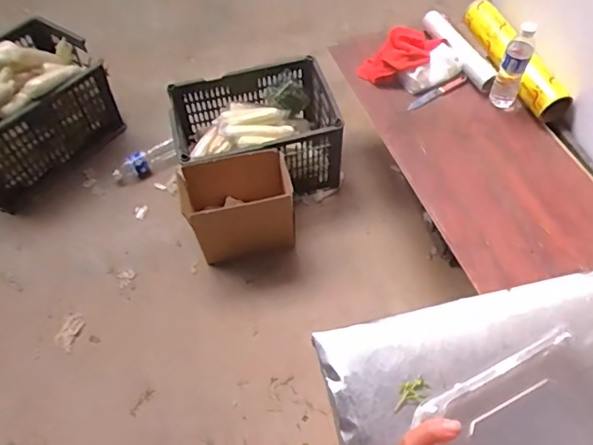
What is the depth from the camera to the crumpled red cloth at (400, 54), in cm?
136.6
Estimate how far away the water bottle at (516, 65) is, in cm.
120.0
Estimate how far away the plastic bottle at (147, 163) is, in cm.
158.9
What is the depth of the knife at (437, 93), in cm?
132.2
